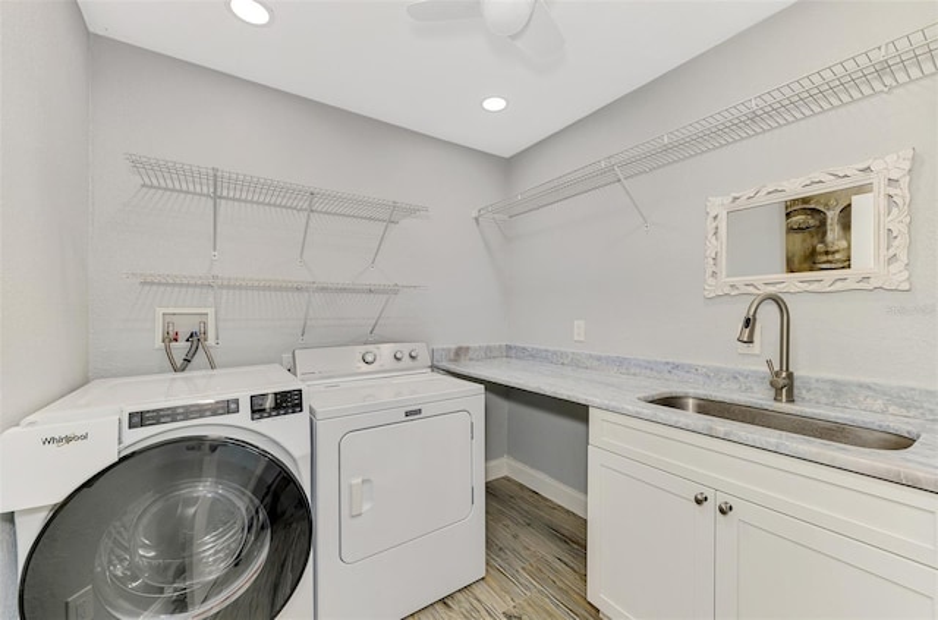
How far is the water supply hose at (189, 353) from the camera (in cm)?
178.4
